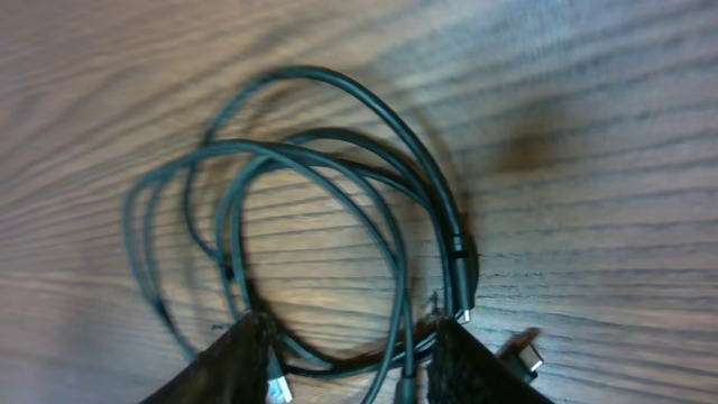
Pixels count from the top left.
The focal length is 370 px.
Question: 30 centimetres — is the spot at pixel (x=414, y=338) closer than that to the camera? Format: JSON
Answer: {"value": true}

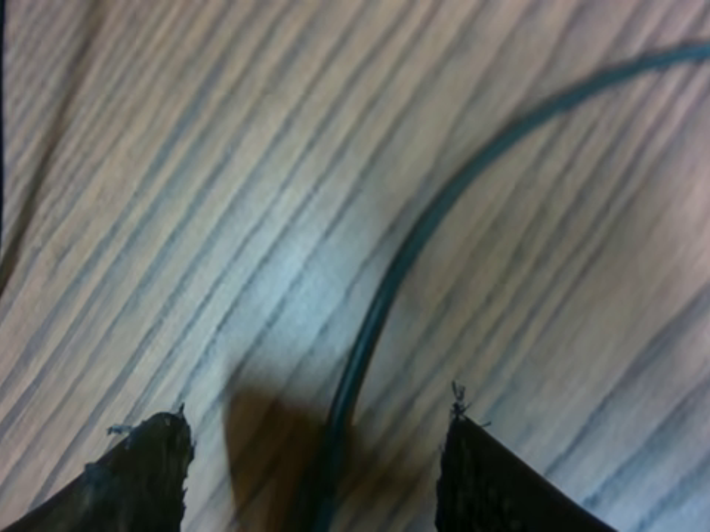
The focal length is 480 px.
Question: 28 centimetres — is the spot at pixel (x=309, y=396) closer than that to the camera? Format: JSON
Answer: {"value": true}

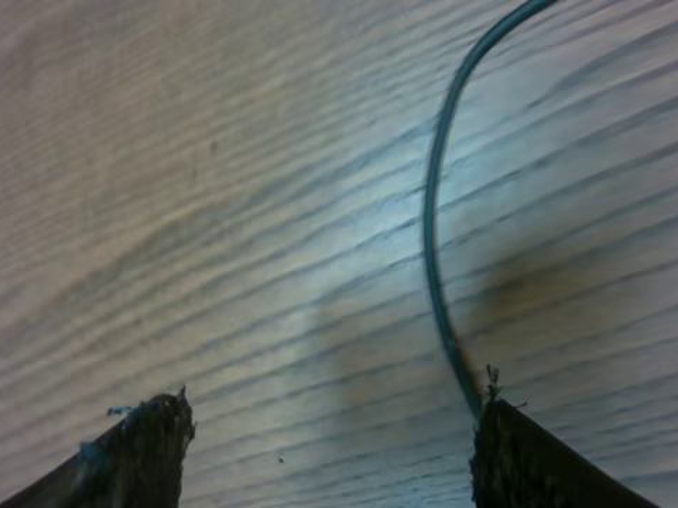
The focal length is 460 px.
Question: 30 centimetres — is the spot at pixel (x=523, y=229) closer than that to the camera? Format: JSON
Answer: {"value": true}

